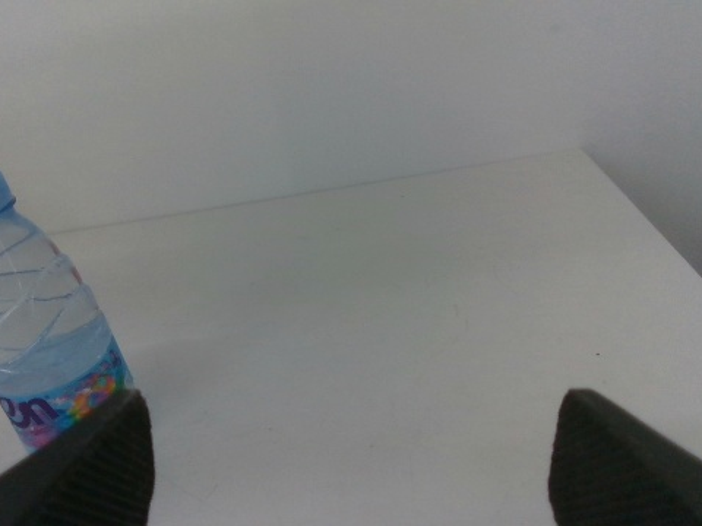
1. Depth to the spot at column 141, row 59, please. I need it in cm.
57.5 cm.
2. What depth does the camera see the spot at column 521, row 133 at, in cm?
The camera is 63.4 cm from the spot at column 521, row 133.
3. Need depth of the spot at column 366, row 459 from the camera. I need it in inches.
13.4 in or so.
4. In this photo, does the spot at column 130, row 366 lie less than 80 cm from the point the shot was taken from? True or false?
True.
